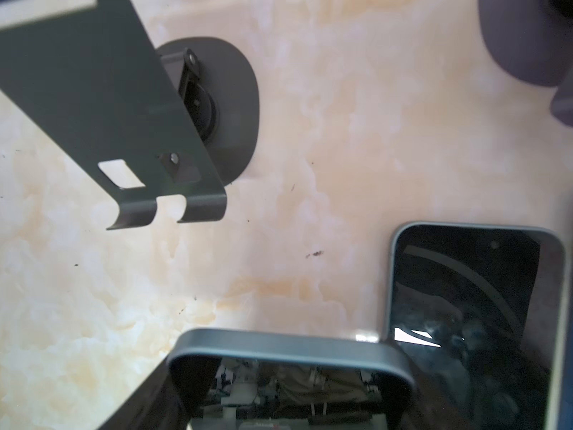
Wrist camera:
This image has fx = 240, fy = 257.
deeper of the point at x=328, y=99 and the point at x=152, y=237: point at x=152, y=237
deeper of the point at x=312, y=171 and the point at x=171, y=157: point at x=312, y=171
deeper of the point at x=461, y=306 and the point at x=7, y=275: point at x=7, y=275
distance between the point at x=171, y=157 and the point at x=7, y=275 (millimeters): 181
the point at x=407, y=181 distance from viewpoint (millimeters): 124
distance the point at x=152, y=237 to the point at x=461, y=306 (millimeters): 173
